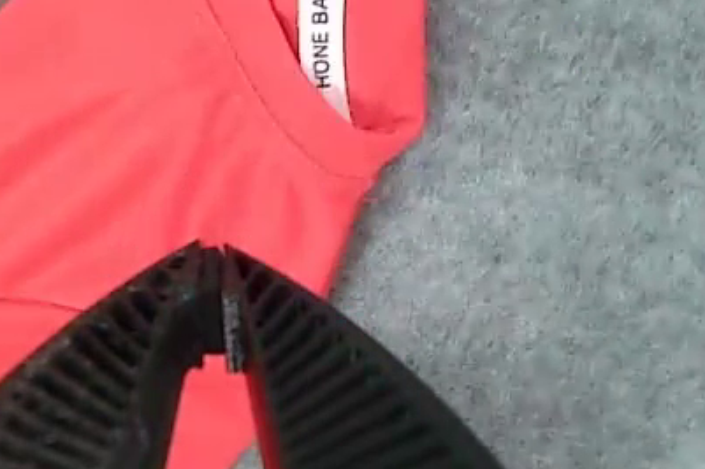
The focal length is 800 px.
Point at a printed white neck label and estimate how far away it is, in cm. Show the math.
Location: (322, 2)
Opposite edges: (297, 16), (345, 16)
Apparent size = 345 − 297 = 48 px
Real size ≈ 1.1 cm
Depth = focal length × real size ÷ apparent size = 800 × 1.1 ÷ 48 = 18.3 cm
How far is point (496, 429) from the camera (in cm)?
24.5
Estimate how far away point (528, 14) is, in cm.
21.4
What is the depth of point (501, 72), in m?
0.22
